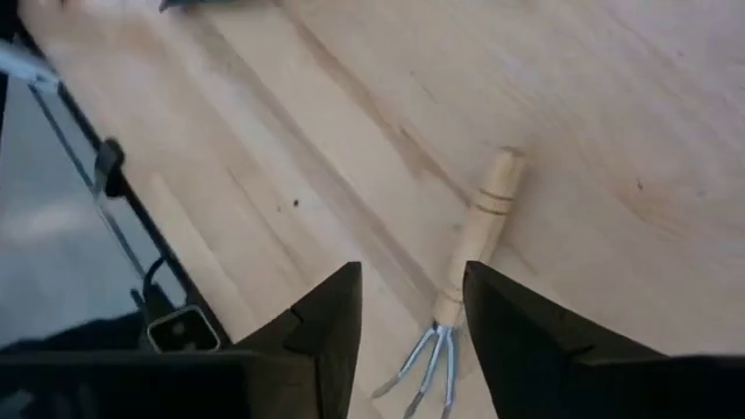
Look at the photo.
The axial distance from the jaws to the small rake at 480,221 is 7.3cm.
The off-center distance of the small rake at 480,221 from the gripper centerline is 4.1cm right.
